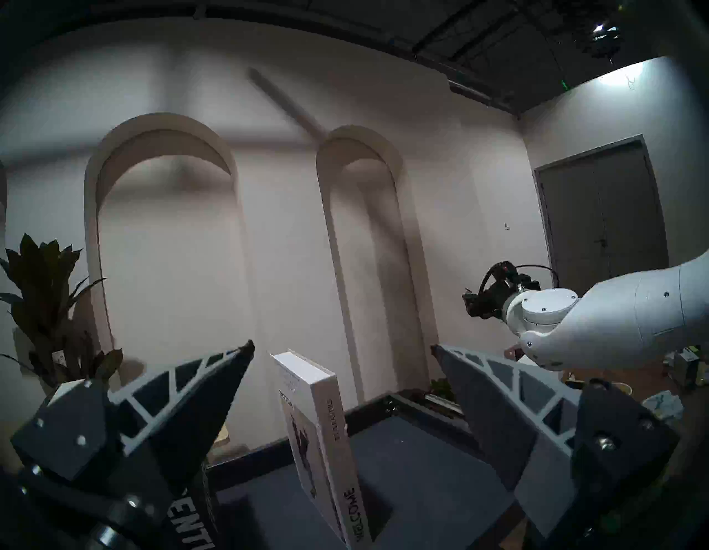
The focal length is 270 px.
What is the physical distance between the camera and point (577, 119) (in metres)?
2.862

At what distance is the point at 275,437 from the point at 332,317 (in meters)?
0.835

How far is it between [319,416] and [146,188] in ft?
5.538

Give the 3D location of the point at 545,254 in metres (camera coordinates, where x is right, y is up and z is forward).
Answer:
(2.721, 0.264, 3.461)

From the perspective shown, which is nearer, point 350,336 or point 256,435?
point 256,435

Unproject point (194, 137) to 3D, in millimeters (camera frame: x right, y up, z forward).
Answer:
(-944, 828, 1512)

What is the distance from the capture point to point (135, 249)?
133.0 centimetres

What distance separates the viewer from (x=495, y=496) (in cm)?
31.4

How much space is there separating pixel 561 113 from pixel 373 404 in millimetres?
4435

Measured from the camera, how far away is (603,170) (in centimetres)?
274.8

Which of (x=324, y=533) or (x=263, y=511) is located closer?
(x=324, y=533)

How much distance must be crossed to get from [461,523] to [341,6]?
4.810 m

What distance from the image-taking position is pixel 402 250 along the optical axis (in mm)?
2220

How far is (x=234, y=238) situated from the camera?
62.49 inches

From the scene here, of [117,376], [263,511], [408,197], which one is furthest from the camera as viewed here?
[408,197]

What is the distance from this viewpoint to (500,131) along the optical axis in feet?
10.581

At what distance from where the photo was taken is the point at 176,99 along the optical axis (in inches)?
51.59

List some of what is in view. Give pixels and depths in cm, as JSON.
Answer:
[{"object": "white book", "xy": [318, 414], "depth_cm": 26.6}]
